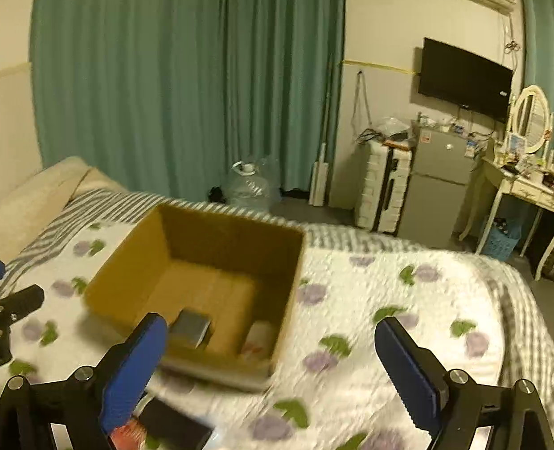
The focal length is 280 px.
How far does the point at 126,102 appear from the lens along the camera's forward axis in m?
1.169

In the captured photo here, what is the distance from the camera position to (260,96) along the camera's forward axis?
2078 mm

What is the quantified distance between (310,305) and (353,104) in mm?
1867

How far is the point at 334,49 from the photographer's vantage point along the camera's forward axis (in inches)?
68.24

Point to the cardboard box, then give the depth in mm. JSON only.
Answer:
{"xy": [192, 226], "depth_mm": 390}

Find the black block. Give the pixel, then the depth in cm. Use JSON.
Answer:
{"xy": [177, 427], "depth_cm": 21.1}

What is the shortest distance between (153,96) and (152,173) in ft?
1.489

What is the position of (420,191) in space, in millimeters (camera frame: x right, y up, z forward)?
(913, 224, 1585)

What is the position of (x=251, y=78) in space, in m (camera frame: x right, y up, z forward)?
(-0.201, 1.203, 2.025)

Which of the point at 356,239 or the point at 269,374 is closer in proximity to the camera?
the point at 269,374

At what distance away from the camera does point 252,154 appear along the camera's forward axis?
7.623 feet

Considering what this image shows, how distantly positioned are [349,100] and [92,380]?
213.2 cm

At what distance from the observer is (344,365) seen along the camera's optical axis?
289mm

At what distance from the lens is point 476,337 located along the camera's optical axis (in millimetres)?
279

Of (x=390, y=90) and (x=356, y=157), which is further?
(x=356, y=157)

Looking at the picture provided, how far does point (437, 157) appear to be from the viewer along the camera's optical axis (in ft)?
4.800

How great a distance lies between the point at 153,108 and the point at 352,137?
1418mm

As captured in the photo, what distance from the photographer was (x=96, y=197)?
65.2cm

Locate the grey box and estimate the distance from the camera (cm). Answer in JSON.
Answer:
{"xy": [192, 326], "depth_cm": 30.9}

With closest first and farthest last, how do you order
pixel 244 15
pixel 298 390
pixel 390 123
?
pixel 298 390 < pixel 390 123 < pixel 244 15

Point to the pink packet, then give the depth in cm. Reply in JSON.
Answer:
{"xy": [130, 433], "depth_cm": 21.2}
